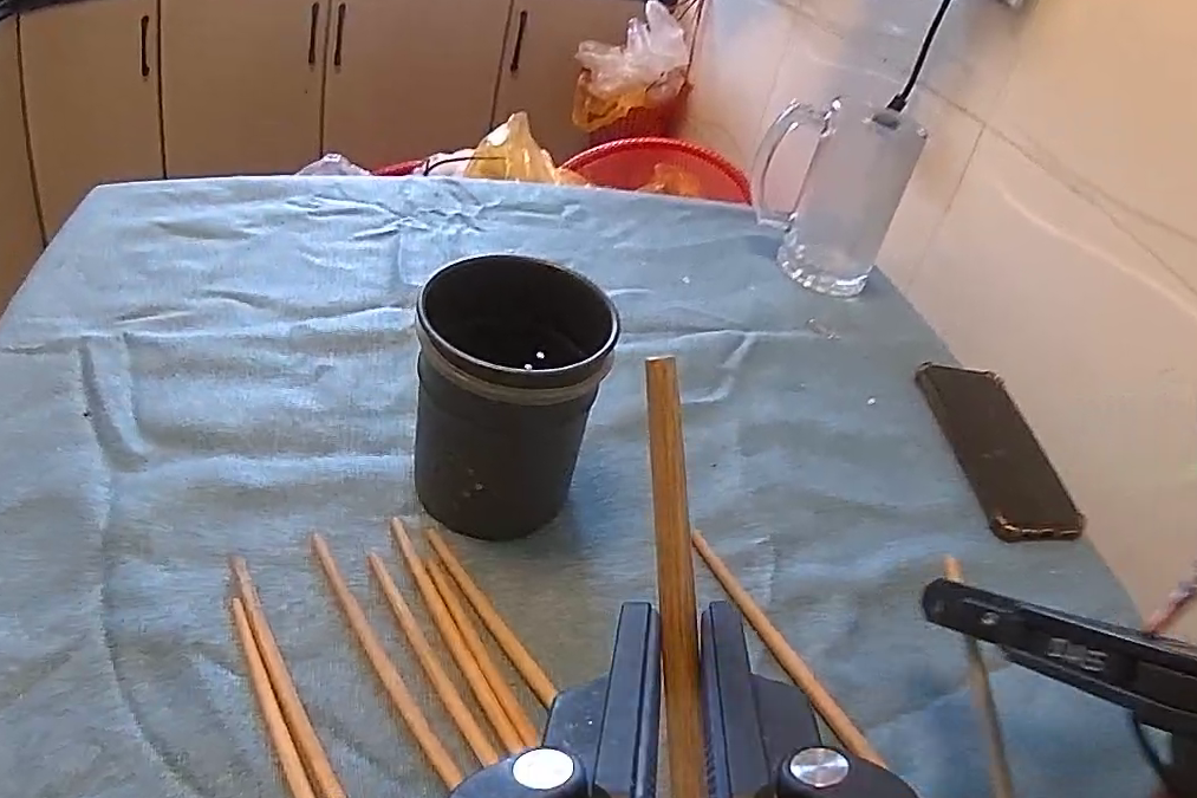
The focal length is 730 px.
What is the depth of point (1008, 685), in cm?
32.8
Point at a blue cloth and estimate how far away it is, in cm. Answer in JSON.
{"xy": [197, 382], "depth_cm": 33.0}
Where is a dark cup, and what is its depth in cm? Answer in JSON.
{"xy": [519, 339], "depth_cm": 31.5}
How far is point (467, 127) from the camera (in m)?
1.387
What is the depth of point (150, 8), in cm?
93.9
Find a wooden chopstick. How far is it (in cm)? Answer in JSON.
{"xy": [519, 654], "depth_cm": 27.5}
